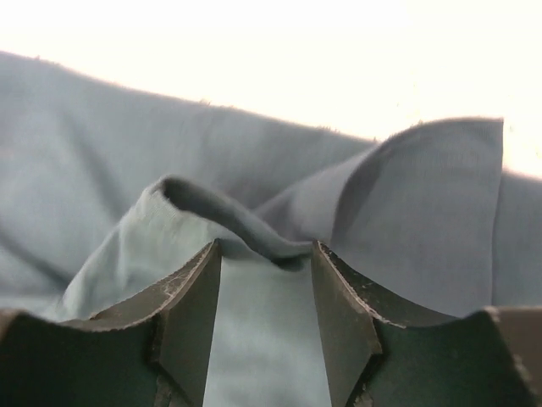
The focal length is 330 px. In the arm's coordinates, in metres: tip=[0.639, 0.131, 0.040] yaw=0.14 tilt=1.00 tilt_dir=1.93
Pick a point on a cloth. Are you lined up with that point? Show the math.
Cloth: at (420, 209)
Where the gripper would land if lowered straight down: (272, 249)
Gap right in the image ≈ 0.067 m
Gap up in the image ≈ 0.018 m
Image right, in the arm's axes = (cos(yaw), sin(yaw)) = (cos(0.14), sin(0.14)) = (0.990, 0.140)
Image up, in the arm's axes = (-sin(yaw), cos(yaw)) = (-0.140, 0.990)
Move = gap right × image right + gap up × image up = 0.067 × (0.990, 0.140) + 0.018 × (-0.140, 0.990) = (0.064, 0.027) m
New position = tip + move = (0.639, 0.131) + (0.064, 0.027) = (0.703, 0.158) m
Length of the move = √(0.064² + 0.027²) = 0.069 m
Lined up (within 0.02 m)? 0.069 ≥ 0.02, so no
